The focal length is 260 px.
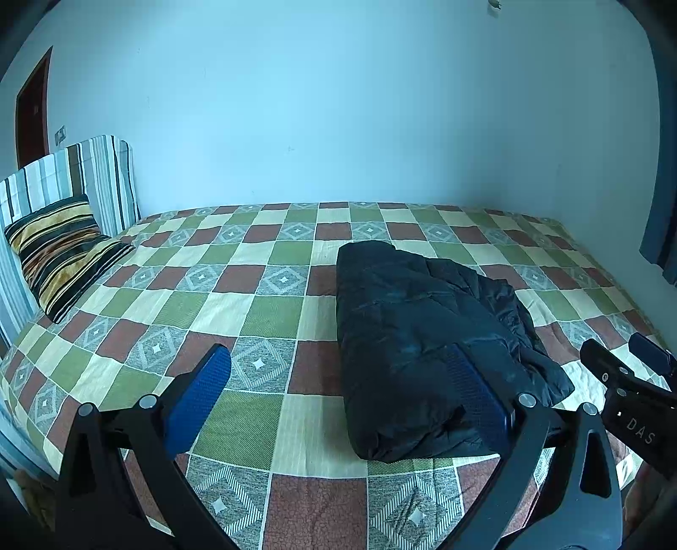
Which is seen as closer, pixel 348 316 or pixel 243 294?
pixel 348 316

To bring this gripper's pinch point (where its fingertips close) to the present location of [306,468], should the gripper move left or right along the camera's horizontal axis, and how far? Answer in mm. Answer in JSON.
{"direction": "left", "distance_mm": 34}

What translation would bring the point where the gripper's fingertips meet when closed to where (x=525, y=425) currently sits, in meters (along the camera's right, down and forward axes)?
(0.062, 0.015, -0.071)

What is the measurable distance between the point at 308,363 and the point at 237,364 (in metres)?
0.102

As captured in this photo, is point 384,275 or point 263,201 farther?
point 263,201

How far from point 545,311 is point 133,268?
1.007 meters

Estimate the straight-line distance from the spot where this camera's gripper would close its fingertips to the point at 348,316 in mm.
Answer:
197

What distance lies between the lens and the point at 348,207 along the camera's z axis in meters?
0.855

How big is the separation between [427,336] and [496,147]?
0.822 m

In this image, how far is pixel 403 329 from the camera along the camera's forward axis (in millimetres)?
286

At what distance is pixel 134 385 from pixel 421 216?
2.735 feet

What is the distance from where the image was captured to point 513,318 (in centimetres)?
32.2

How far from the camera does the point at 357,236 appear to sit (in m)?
0.669

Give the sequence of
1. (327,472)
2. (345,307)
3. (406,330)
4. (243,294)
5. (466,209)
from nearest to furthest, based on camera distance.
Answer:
1. (327,472)
2. (406,330)
3. (345,307)
4. (243,294)
5. (466,209)

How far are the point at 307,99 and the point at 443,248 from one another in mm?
644

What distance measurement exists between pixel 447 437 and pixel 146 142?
1.298 m

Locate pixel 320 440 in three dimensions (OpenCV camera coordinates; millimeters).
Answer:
(-21, 177, 243)

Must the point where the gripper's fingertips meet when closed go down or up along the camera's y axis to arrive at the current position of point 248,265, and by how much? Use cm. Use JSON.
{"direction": "up", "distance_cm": 6.0}

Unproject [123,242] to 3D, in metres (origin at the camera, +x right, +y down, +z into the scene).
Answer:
(-0.805, -0.127, 0.721)

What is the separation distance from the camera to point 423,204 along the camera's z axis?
87.5 cm

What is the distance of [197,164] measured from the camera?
839 millimetres

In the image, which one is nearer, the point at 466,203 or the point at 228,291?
the point at 228,291

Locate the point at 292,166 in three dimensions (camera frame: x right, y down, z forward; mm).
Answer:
(-168, -388, 850)

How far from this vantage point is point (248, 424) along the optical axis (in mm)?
255

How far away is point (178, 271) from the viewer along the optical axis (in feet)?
1.788

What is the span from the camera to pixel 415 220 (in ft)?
2.484

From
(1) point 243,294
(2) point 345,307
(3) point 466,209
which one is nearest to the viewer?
(2) point 345,307
